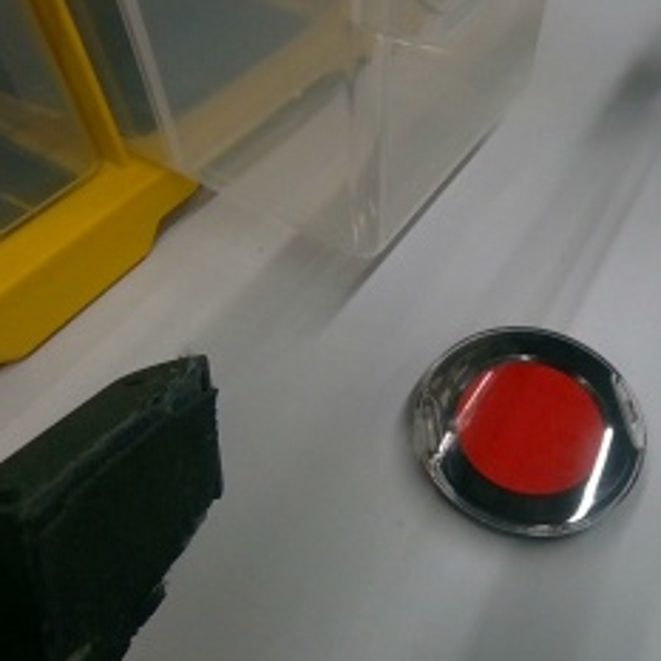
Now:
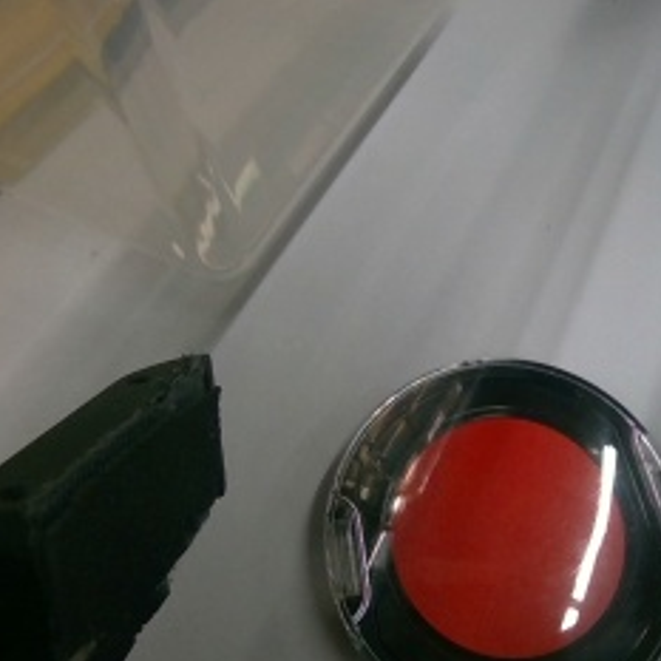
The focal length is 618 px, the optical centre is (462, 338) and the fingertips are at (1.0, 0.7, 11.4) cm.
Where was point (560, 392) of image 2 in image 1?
[567, 351]
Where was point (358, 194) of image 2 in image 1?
[439, 225]
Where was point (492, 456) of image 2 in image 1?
[521, 384]
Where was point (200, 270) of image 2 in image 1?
[350, 248]
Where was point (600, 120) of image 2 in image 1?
[606, 191]
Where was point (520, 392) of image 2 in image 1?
[541, 347]
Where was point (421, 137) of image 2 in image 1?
[482, 193]
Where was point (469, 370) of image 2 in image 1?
[508, 332]
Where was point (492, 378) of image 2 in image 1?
[523, 337]
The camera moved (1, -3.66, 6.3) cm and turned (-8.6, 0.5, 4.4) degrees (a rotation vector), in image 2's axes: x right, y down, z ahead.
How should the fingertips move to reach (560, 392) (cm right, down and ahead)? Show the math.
Match in image 1: (567, 351)
Lens distortion: small
Without the rotation = (567, 351) rotated by (8.6, -0.5, -4.4) degrees = (559, 250)
Disparity in y = 250 - 392 = -142 px
Pixels from centre = 250 - 338 = -88 px
Depth = (focal length * move down - pixels from centre * move ahead) / disparity = (618 * (-3.66) - (-88) * 6.3) / (-142) = (-2261.88 - (-554.4)) / (-142) = -1707.48 / (-142) = 12.0 cm
Right of the camera = (x - centre x) * depth / focal length = (560 - 462) * 12.0 / 618 = 1.9 cm
Down from the camera = (y - centre y) * depth / focal length = (392 - 338) * 12.0 / 618 = 1.0 cm
From the fingertips = (right, down, depth) - fingertips = (1.9, 1.0, 12.0) - (1.0, 0.7, 11.4) = (0.9, 0.3, 0.6) cm
Would the fingertips close on that exact spot? maybe
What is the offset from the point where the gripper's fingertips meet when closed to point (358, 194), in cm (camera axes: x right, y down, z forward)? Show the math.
Match in image 1: (439, 225)
Lens distortion: small
Without the rotation = (439, 225) rotated by (8.6, -0.5, -4.4) degrees = (420, 128)
Disparity in y = 128 - 194 = -66 px
Pixels from centre = 128 - 338 = -210 px
Depth = (focal length * move down - pixels from centre * move ahead) / disparity = (618 * (-3.66) - (-210) * 6.3) / (-66) = (-2261.88 - (-1323)) / (-66) = -938.88 / (-66) = 14.2 cm
Right of the camera = (x - centre x) * depth / focal length = (358 - 462) * 14.2 / 618 = -2.4 cm
Down from the camera = (y - centre y) * depth / focal length = (194 - 338) * 14.2 / 618 = -3.3 cm
From the fingertips = (right, down, depth) - fingertips = (-2.4, -3.3, 14.2) - (1.0, 0.7, 11.4) = (-3.4, -4.0, 2.8) cm
Would the fingertips close on that exact spot? no
